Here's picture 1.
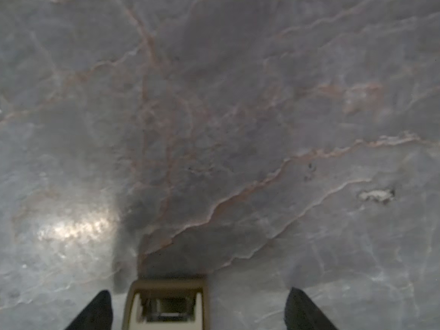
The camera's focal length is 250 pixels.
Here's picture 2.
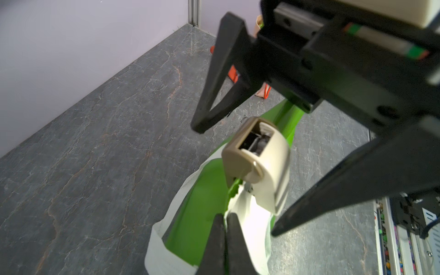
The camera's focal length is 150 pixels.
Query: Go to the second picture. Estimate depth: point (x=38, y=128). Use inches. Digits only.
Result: 12.1
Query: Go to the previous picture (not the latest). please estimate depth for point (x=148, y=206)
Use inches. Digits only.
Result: 3.4
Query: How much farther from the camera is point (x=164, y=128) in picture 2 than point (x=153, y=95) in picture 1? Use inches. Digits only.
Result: 11.2
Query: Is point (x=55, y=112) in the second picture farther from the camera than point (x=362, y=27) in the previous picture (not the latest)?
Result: yes
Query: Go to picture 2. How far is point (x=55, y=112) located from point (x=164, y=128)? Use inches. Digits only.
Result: 8.7
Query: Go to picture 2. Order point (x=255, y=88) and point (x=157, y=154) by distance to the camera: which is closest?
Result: point (x=255, y=88)
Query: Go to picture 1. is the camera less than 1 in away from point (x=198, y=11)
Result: no
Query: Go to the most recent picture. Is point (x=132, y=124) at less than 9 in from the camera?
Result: no
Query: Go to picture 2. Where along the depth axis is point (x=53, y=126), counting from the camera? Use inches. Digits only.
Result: 12.4
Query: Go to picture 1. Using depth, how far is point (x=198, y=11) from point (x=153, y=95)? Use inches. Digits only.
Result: 1.0
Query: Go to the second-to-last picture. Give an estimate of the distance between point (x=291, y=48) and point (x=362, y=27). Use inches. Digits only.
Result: 0.8
